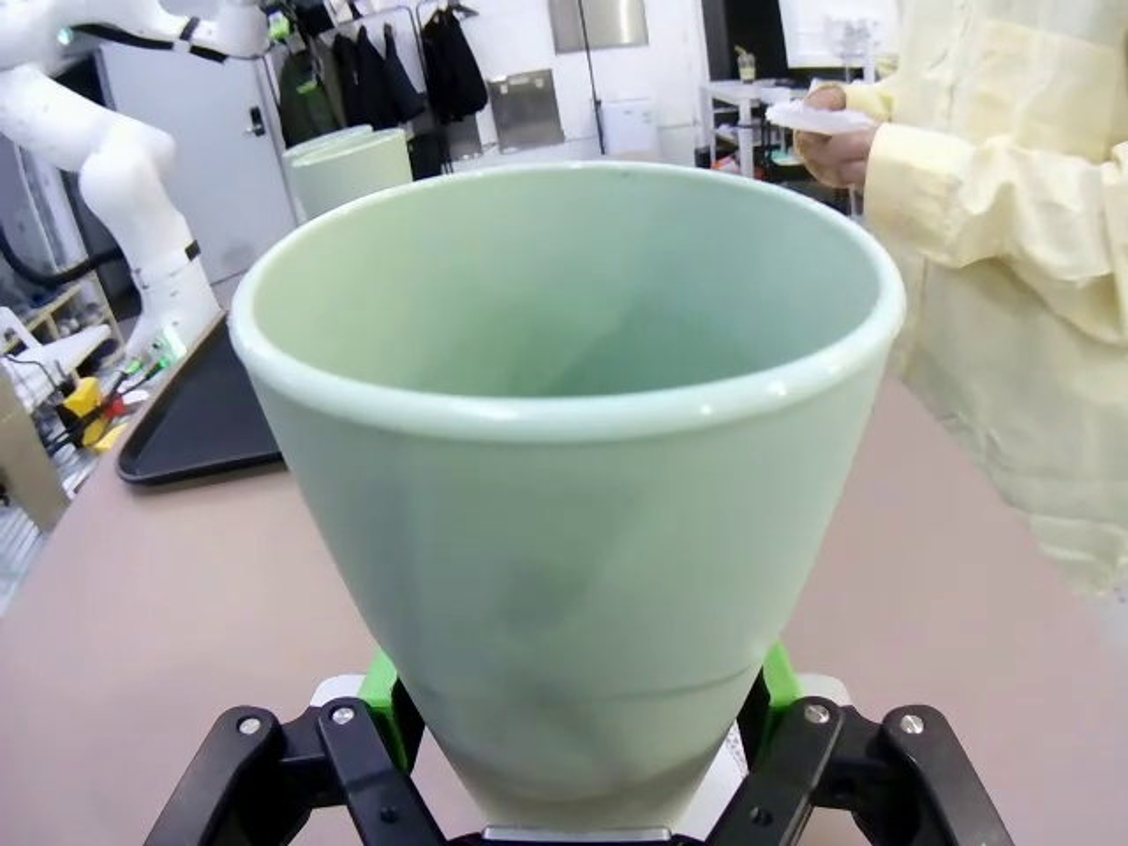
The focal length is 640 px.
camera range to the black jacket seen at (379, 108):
339.7 centimetres
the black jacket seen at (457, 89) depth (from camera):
339.4 centimetres
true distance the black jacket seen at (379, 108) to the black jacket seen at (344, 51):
43.8 centimetres
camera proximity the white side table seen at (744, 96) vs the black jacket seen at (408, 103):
the white side table
